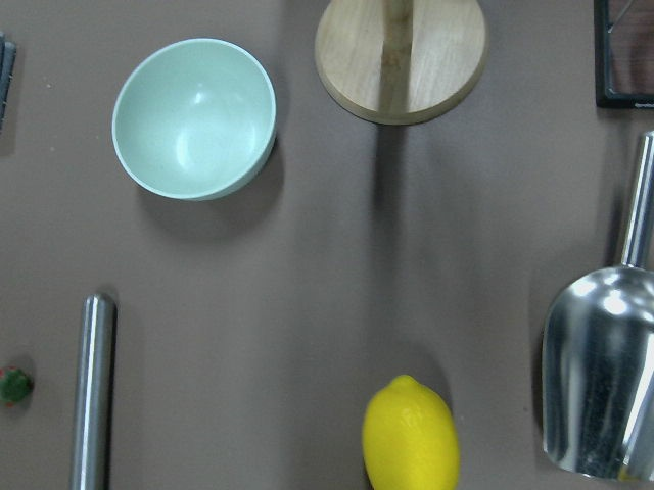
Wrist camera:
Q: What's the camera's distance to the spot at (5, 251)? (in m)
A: 0.435 metres
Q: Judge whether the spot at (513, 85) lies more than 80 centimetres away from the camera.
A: No
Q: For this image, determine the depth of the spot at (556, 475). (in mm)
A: 335 millimetres
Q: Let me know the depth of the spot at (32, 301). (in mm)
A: 421 millimetres
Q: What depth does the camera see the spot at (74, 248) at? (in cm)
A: 42.5 centimetres
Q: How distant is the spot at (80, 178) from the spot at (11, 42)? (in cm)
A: 17.7 centimetres
